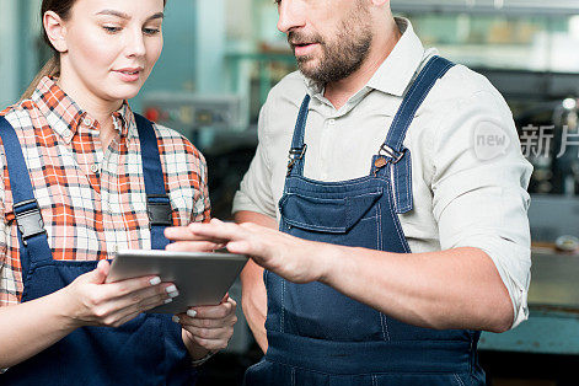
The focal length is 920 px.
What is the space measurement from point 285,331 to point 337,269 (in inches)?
16.4

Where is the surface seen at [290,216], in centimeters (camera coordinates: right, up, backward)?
(0, -4, -148)

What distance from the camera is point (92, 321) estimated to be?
1154 mm

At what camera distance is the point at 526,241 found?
4.13 ft

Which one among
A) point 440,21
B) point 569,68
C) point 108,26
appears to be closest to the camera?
point 108,26

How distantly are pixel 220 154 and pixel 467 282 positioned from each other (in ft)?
9.89

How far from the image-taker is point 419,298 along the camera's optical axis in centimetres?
114

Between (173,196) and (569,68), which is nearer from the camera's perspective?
(173,196)

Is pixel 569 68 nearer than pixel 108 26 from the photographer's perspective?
No

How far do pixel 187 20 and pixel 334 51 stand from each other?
12.6ft

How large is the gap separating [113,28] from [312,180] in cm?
40

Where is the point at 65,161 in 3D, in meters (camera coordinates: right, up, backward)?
(-0.32, 0.04, -1.30)

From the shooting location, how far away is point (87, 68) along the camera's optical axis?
132 cm

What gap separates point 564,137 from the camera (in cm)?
328

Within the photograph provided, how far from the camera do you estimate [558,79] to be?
3.36 metres

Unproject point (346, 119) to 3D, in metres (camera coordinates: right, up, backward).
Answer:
(0.09, 0.12, -1.47)

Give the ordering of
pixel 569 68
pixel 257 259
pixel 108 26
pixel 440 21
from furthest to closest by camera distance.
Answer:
pixel 440 21, pixel 569 68, pixel 108 26, pixel 257 259

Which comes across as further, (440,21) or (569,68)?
(440,21)

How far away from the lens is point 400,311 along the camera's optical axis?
1.14 metres

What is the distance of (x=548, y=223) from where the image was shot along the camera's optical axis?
3280 millimetres

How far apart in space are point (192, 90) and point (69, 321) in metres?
4.13

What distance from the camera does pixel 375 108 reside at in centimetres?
143

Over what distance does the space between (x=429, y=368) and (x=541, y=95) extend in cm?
211
